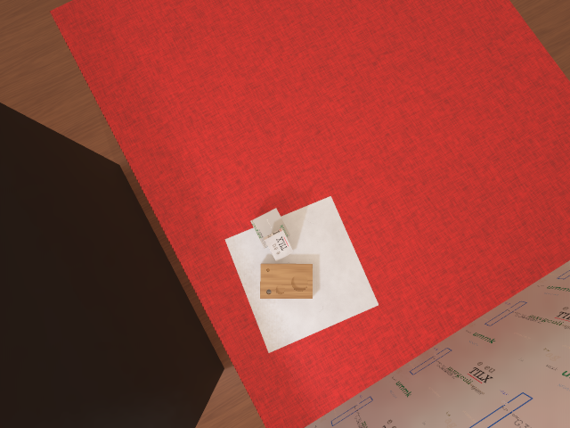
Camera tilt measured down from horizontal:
83°
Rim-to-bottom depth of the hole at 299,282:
0.5 cm
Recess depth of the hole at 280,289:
0.3 cm
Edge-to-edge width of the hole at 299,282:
3.6 cm
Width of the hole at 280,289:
2.0 cm
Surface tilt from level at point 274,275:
1°
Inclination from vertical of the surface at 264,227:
90°
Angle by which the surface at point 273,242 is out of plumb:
45°
